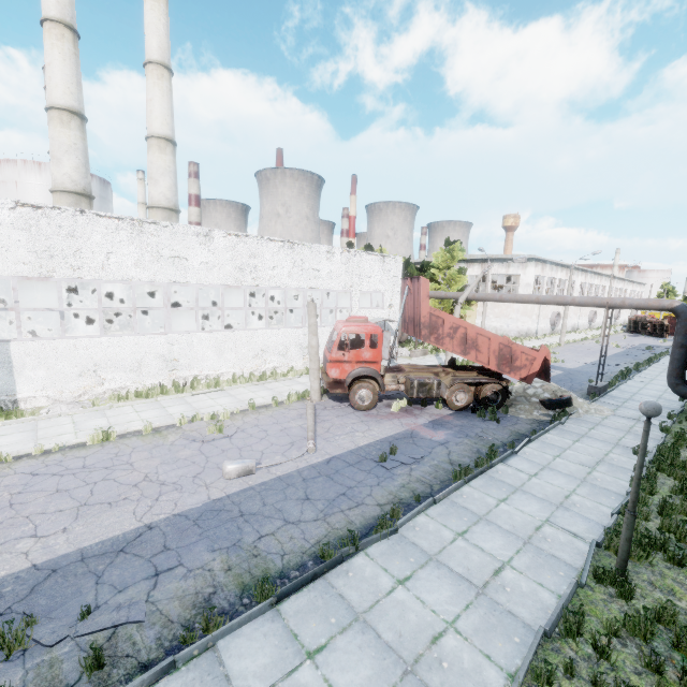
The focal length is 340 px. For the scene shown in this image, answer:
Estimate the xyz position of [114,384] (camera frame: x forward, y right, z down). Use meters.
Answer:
(15.59, -10.40, 1.88)

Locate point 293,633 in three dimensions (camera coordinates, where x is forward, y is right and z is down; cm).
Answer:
(521, -76, 440)

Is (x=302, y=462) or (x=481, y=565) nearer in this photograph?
(x=481, y=565)

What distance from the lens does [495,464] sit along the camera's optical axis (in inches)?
419

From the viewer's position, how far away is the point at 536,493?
924 cm

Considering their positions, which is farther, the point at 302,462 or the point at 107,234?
the point at 107,234

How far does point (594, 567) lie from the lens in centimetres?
644

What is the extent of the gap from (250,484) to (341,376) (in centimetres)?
635

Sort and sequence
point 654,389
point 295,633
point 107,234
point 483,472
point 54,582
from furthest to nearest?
1. point 654,389
2. point 107,234
3. point 483,472
4. point 54,582
5. point 295,633

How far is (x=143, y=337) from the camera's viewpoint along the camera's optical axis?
16078mm

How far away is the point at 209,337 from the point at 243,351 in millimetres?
2061

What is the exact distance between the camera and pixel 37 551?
6586 millimetres

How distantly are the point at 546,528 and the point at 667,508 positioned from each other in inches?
128

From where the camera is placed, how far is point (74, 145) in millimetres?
27750

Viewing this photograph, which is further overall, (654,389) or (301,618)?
(654,389)

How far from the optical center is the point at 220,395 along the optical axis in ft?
53.5

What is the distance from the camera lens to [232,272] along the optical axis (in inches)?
725

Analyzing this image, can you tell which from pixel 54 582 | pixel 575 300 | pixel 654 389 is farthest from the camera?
pixel 654 389

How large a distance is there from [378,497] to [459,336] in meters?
8.34

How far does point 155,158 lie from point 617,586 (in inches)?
1580

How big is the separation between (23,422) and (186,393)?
5.58 m

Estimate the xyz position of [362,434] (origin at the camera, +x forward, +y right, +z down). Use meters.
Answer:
(12.59, 0.69, 3.32)

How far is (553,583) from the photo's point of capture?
634 cm
